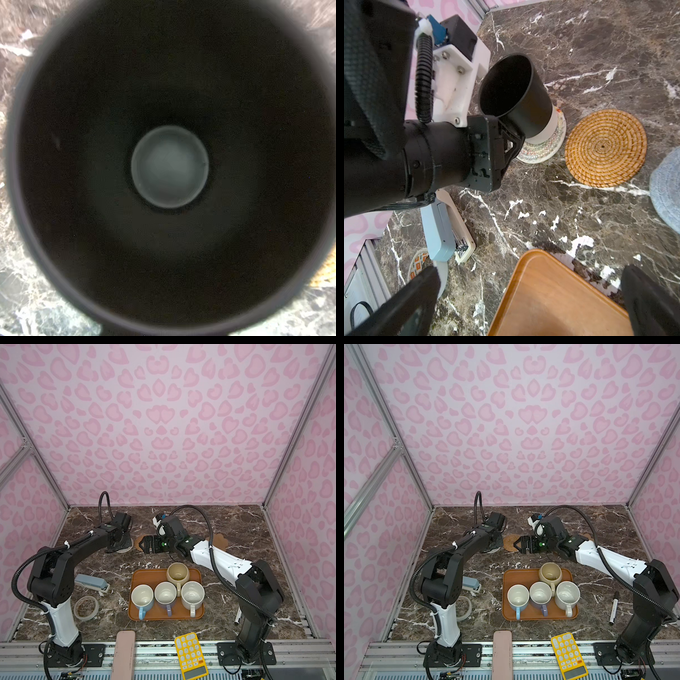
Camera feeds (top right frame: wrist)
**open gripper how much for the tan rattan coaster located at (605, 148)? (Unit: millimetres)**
105 mm

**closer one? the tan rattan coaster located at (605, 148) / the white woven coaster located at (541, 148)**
the tan rattan coaster

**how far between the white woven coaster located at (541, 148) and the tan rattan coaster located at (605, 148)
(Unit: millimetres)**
97 mm

